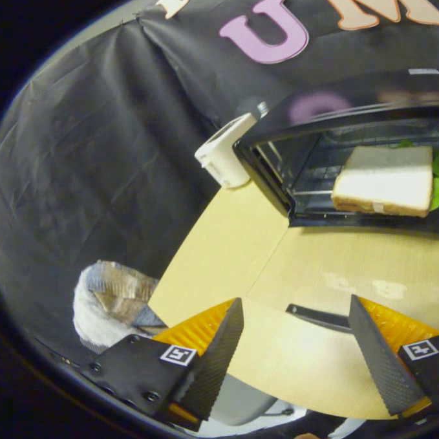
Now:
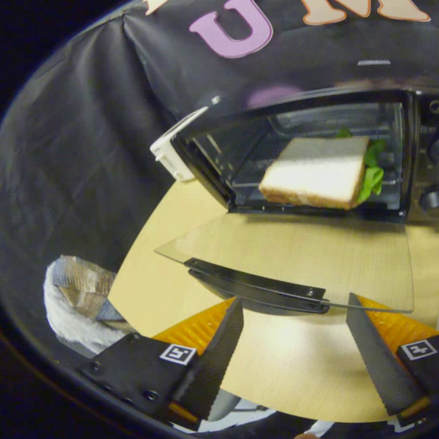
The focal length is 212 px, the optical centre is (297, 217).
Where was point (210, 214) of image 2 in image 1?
[264, 222]
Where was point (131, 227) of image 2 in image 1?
[172, 232]
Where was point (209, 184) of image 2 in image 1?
[269, 192]
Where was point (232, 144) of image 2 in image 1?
[291, 151]
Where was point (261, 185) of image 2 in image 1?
[333, 194]
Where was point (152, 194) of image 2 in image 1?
[193, 201]
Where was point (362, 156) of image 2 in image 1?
[430, 165]
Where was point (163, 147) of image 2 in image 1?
[211, 154]
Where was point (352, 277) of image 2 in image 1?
[415, 282]
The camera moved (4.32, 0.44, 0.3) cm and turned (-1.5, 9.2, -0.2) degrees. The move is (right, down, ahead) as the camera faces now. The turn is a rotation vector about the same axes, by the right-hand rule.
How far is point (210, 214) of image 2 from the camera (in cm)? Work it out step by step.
Same point in image 1: (264, 222)
Lens distortion: too large to triangulate
Depth ≈ 39.7 cm
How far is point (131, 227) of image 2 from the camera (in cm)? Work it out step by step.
Same point in image 1: (172, 232)
Lens distortion: too large to triangulate
Depth ≈ 63.1 cm
